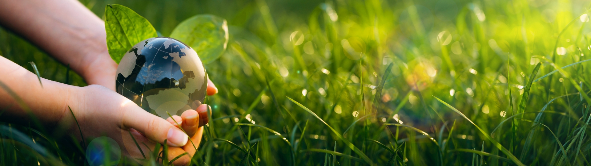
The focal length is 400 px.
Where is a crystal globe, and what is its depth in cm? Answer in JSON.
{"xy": [162, 77], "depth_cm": 34.9}
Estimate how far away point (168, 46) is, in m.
0.356
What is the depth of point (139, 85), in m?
0.353
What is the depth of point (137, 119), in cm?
33.1
